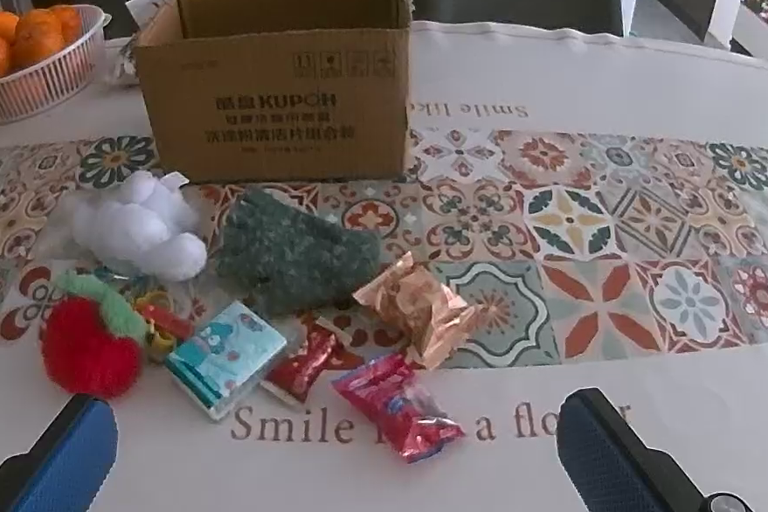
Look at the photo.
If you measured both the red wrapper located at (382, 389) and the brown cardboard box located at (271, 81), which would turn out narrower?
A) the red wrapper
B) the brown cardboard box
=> A
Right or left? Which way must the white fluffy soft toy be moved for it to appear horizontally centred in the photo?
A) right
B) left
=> A
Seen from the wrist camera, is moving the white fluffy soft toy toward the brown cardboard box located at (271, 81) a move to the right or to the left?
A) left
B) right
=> B
